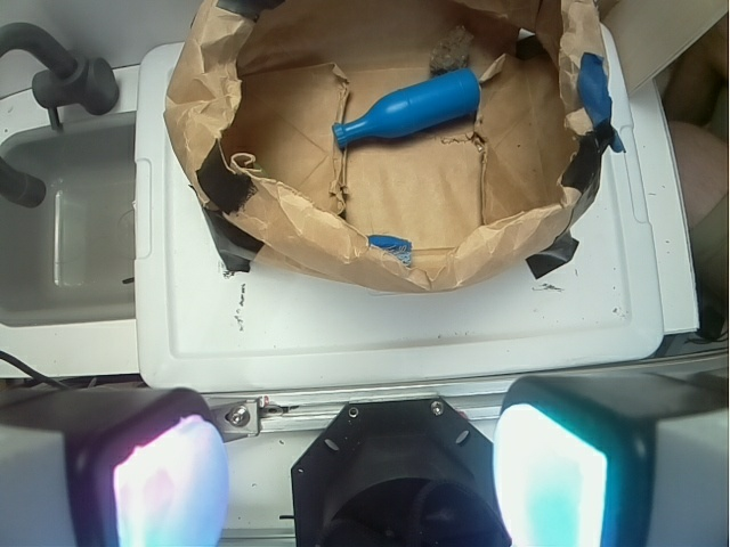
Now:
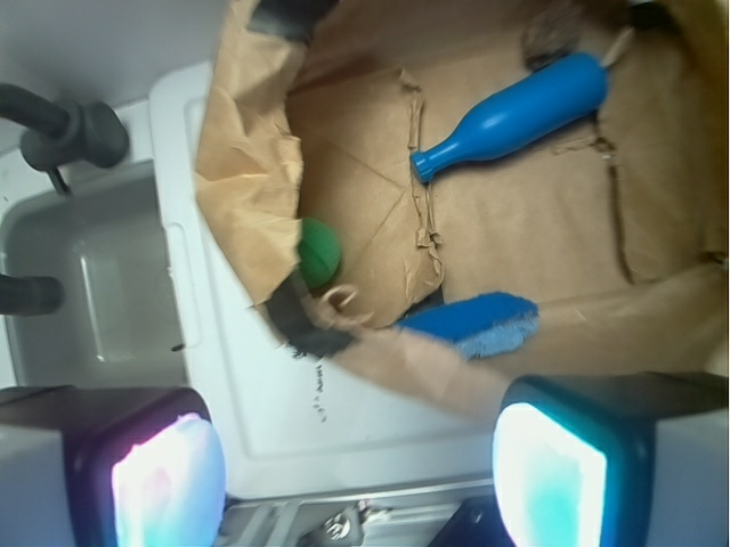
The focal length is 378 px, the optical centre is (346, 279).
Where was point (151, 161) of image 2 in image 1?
[134, 112]
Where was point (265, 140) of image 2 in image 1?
[218, 78]
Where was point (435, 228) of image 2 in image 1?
[345, 183]
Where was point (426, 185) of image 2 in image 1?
[342, 150]
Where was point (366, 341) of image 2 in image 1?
[257, 193]
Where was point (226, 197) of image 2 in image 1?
[184, 108]
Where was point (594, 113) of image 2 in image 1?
[474, 116]
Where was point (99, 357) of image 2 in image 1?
[55, 281]
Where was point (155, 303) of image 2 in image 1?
[115, 239]
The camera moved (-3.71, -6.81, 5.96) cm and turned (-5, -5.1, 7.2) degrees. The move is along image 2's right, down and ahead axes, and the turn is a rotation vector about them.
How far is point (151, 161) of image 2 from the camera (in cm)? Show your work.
In image 1: (134, 112)
Lens distortion: too large to triangulate
Depth ≈ 26.4 cm
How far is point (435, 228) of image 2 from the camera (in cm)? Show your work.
In image 1: (345, 183)
Lens distortion: small
With the camera's turn undone = (345, 183) rotated by (5, 5.1, -7.2) degrees = (365, 146)
Disparity in y = 146 - 228 = -82 px
Pixels from centre = 146 - 279 = -133 px
Depth = (focal length × move down - pixels from centre × move ahead) / disparity = (378 × (-6.81) - (-133) × 5.96) / (-82) = (-2574.18 - (-792.68)) / (-82) = -1781.5 / (-82) = 21.7 cm
